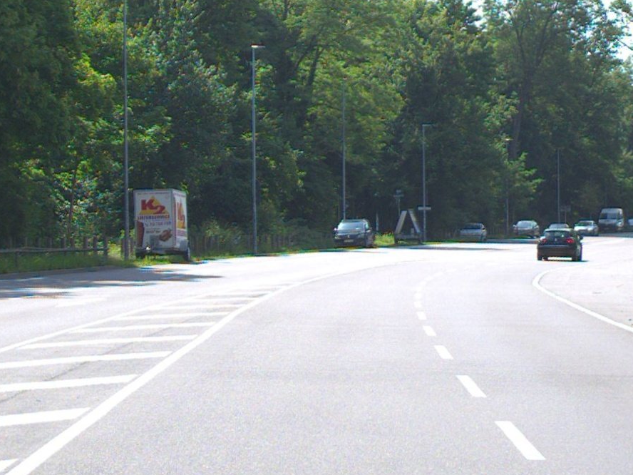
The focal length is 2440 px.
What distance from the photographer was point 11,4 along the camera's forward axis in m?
68.0

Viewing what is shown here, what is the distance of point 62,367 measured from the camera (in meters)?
24.3

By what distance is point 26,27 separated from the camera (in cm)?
6874

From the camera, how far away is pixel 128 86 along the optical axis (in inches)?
2989

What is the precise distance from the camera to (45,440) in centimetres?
1645

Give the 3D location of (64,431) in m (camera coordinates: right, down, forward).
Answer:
(-1.76, 1.35, 17.09)

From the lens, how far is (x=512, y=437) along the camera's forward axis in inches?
686

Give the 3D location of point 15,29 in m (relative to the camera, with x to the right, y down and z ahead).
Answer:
(-8.48, -5.80, 68.82)

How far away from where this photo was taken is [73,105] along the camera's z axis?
7403 centimetres

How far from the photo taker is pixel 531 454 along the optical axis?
1627cm

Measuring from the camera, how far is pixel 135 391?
69.1 ft
